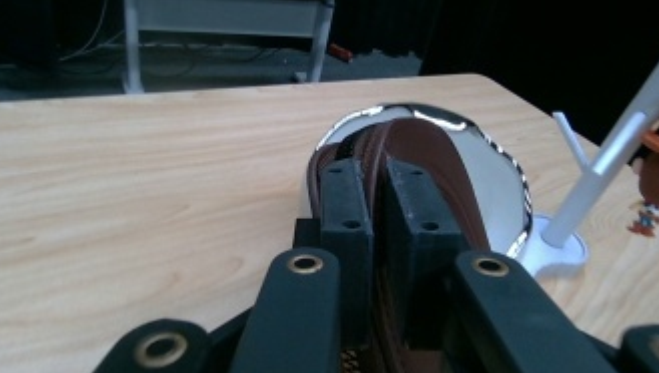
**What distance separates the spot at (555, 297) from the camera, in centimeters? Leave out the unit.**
33.2

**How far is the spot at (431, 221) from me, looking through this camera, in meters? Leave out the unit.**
0.082

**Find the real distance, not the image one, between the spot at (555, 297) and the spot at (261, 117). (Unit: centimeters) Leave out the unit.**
30.9

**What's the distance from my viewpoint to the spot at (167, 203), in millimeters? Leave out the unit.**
320

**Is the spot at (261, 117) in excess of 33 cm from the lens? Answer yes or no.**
Yes

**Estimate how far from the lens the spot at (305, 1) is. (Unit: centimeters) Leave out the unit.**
176.1

